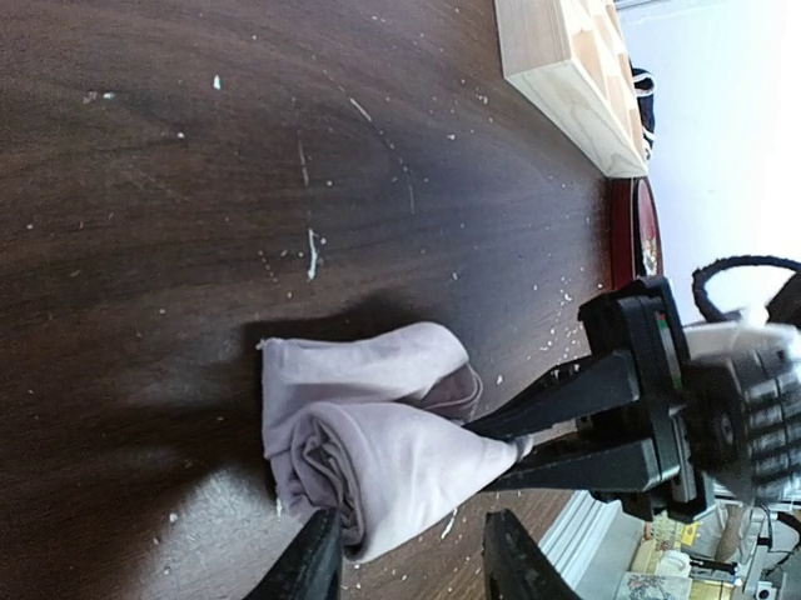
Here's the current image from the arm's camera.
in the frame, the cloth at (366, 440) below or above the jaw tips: Above.
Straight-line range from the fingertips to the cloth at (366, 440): 1.0 inches.
